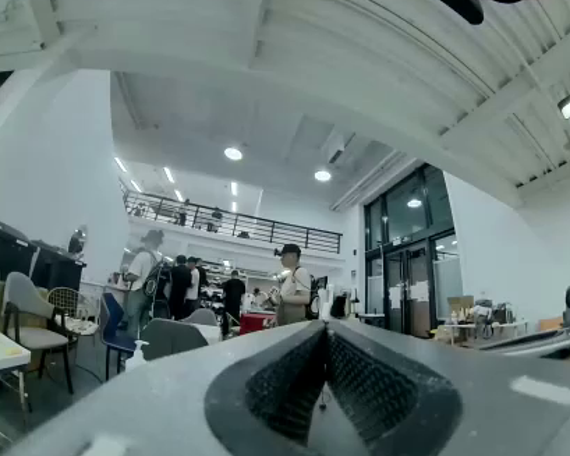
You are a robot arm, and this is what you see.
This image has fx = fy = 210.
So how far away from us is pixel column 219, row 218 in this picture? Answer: 6.87 m
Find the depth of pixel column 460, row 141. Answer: 1.44 m
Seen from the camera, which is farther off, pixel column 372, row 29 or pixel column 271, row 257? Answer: Pixel column 271, row 257
